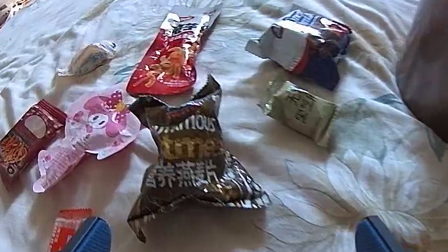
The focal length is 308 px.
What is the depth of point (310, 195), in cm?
17.5
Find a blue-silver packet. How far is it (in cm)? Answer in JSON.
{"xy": [302, 41], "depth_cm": 22.5}
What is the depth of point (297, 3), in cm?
30.4
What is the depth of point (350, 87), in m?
0.229
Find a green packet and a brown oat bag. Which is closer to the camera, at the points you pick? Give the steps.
Green packet: at (300, 108), depth ≈ 19.9 cm
Brown oat bag: at (192, 156), depth ≈ 16.2 cm
Comparison: 16.2 < 19.9
Answer: brown oat bag
